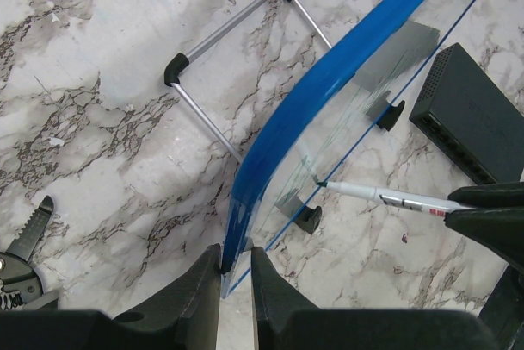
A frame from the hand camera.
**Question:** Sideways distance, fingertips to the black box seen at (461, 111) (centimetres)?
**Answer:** Looks like 22.9 centimetres to the right.

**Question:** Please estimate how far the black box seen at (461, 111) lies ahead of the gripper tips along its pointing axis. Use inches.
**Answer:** About 8.8 inches.

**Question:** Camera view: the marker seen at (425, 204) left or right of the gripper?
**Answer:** Right, no doubt.

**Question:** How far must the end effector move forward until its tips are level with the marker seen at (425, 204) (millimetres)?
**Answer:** About 45 millimetres.

